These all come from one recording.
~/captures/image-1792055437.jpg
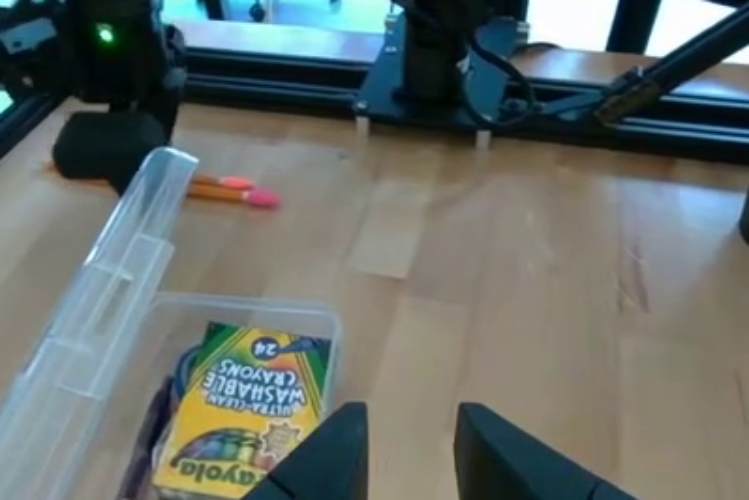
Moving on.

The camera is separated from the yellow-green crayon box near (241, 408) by 0.31 m.
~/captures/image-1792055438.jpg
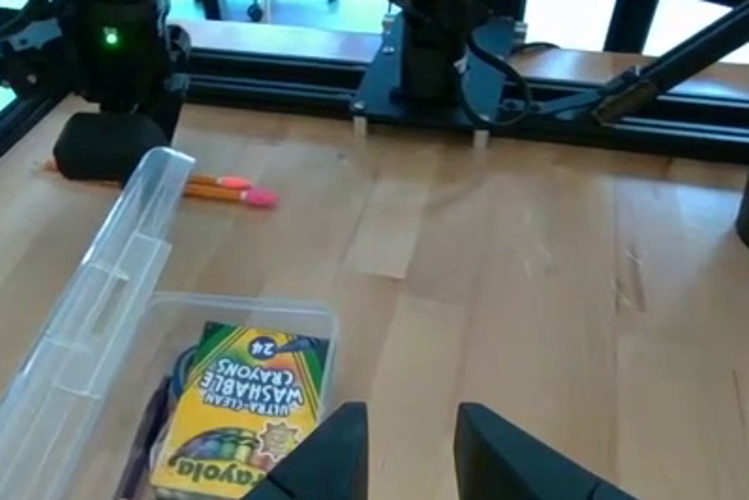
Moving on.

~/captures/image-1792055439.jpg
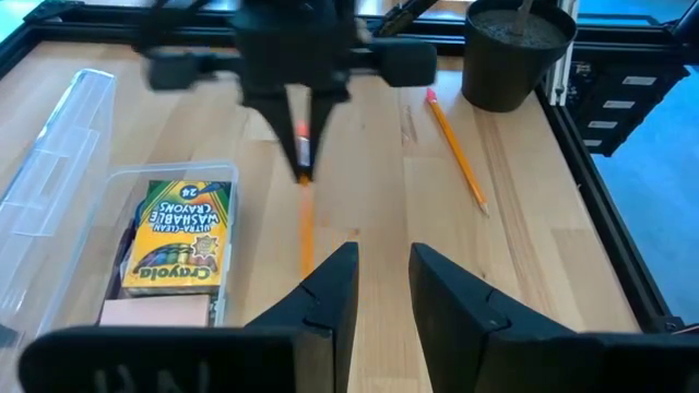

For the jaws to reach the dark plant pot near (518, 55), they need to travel 0.16 m to the right, 0.07 m up and 0.30 m forward.
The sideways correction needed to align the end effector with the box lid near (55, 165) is 0.17 m to the left.
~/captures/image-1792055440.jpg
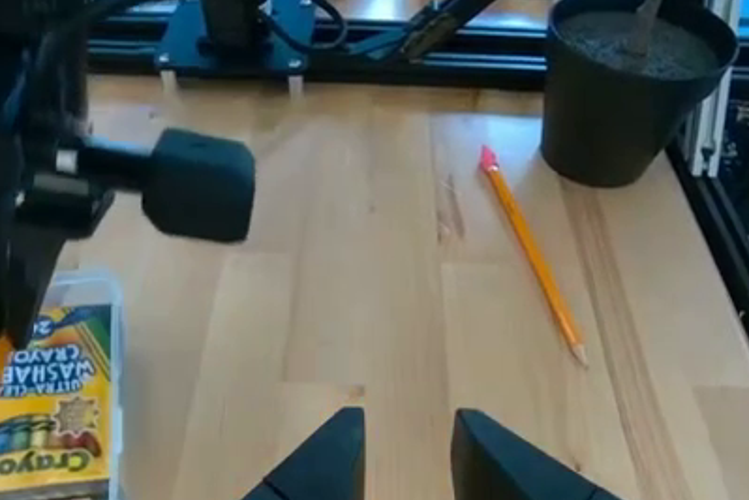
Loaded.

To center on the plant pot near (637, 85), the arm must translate right.
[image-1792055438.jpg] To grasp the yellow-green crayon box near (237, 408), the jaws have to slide left.
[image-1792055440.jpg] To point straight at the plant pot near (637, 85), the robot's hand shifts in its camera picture up.
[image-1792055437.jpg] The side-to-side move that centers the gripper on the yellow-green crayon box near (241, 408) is 0.07 m to the left.
